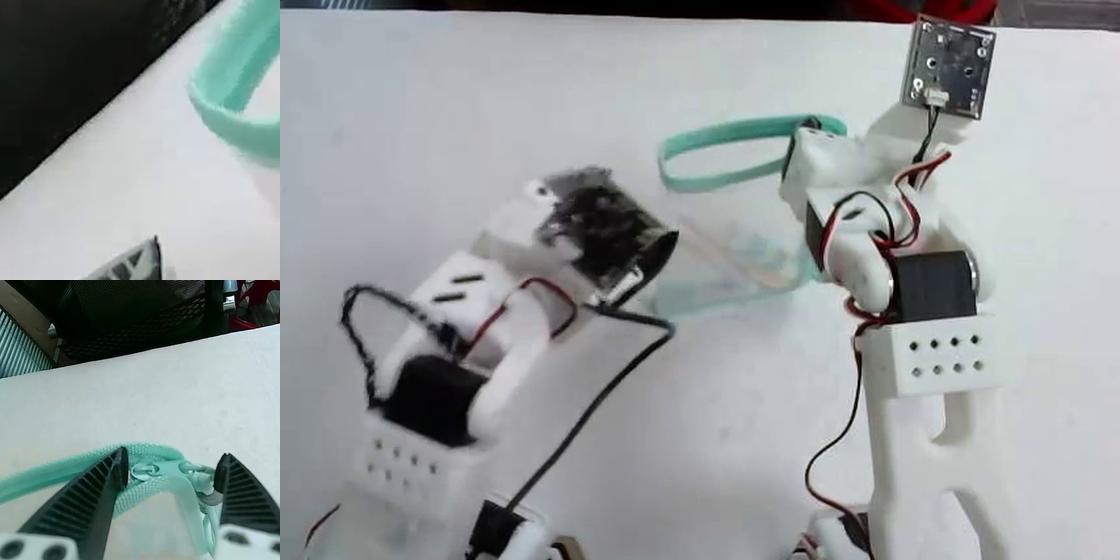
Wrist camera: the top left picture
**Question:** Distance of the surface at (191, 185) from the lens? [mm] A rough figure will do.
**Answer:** around 420 millimetres

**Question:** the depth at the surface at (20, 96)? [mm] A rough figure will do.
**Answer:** around 727 millimetres

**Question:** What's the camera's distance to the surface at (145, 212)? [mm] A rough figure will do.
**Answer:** around 429 millimetres

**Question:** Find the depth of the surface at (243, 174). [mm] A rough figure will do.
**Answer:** around 401 millimetres

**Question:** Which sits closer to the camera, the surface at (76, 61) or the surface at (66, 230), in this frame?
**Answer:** the surface at (66, 230)

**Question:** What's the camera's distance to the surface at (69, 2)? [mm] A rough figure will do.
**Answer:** around 669 millimetres

